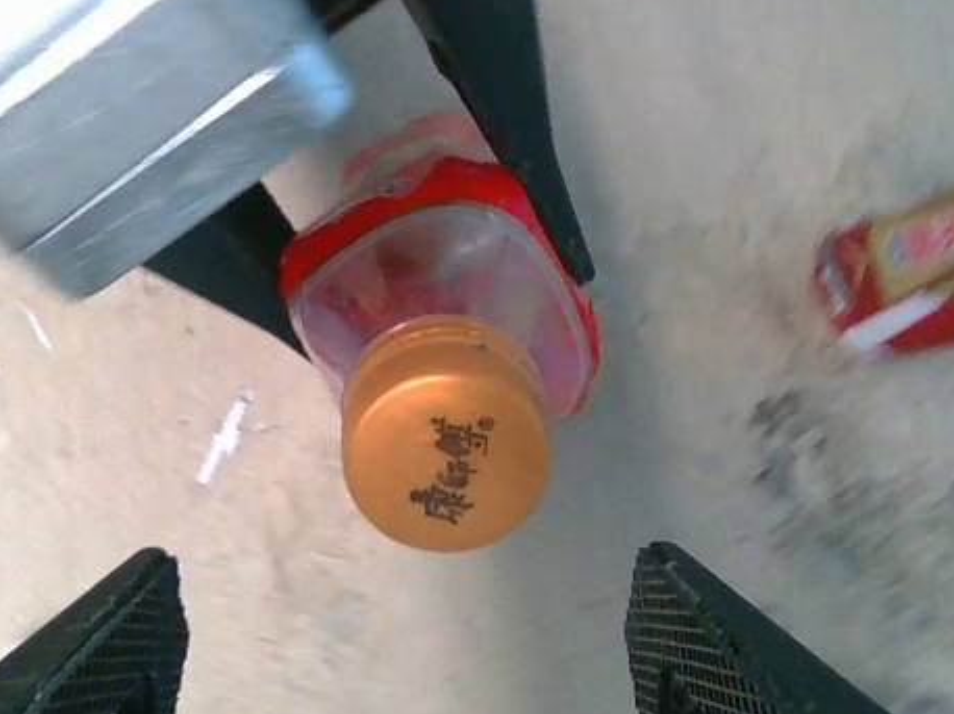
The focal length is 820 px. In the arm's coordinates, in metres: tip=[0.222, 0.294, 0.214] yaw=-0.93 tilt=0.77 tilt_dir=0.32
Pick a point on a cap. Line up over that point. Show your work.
Cap: at (446, 444)
Spot straight below the gripper: (236, 532)
Offset right in the picture: about 0.009 m
Offset up in the picture: about 0.017 m
Picture right, in the arm's axes = (cos(yaw), sin(yaw)) = (cos(-0.93), sin(-0.93)) = (0.598, -0.802)
Picture up, in the arm's axes = (-sin(yaw), cos(yaw)) = (0.802, 0.598)
Move = offset right * picture right + offset up * picture up = 0.009 * (0.598, -0.802) + 0.017 * (0.802, 0.598) = (0.019, 0.003) m
Goal = tip + move = (0.222, 0.294) + (0.019, 0.003) = (0.241, 0.297) m
Distance to move = sqrt(0.019^2 + 0.003^2) = 0.019 m
Lined up already (within 0.02 m)? 0.019 < 0.02, so yes
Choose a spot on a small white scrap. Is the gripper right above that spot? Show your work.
Small white scrap: at (223, 444)
Spot straight below the gripper: (236, 532)
Offset right in the picture: about -0.006 m
Offset up in the picture: about 0.031 m
Picture right, in the arm's axes = (cos(yaw), sin(yaw)) = (cos(-0.93), sin(-0.93)) = (0.598, -0.802)
Picture up, in the arm's axes = (-sin(yaw), cos(yaw)) = (0.802, 0.598)
Move = offset right * picture right + offset up * picture up = -0.006 * (0.598, -0.802) + 0.031 * (0.802, 0.598) = (0.021, 0.023) m
Goal = tip + move = (0.222, 0.294) + (0.021, 0.023) = (0.243, 0.317) m
Distance to move = sqrt(0.021^2 + 0.023^2) = 0.031 m
Lined up (within 0.02 m)? 0.031 >= 0.02, so no
